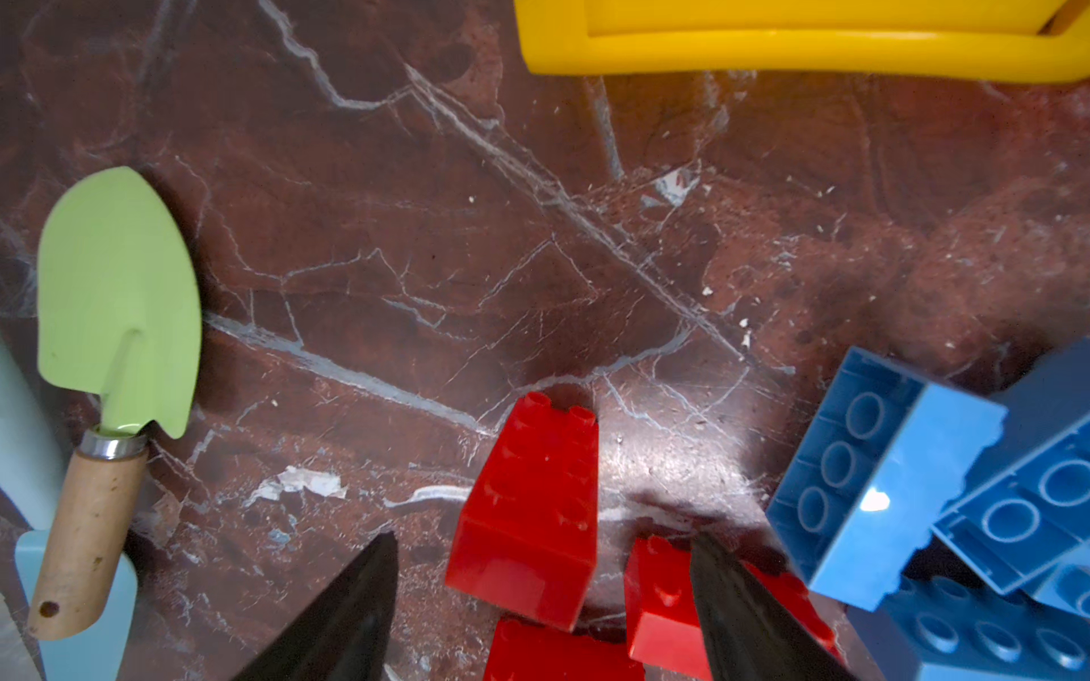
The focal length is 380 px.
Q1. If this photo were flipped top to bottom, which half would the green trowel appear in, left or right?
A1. Left.

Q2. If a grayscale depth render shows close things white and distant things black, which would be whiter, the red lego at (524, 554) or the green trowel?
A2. The red lego.

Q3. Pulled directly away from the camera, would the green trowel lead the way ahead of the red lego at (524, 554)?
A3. Yes.

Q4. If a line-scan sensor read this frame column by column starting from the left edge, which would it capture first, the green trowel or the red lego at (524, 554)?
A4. The green trowel.

